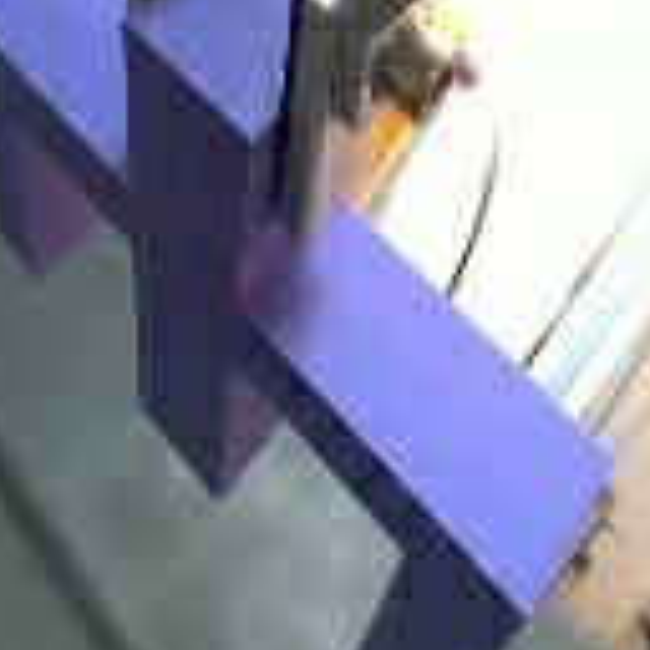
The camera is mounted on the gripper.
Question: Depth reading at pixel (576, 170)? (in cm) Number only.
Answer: 55.8

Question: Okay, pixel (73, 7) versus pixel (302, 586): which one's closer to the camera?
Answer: pixel (73, 7)

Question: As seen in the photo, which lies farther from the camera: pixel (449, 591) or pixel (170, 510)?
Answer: pixel (170, 510)

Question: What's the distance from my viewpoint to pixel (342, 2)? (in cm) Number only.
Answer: 10.8

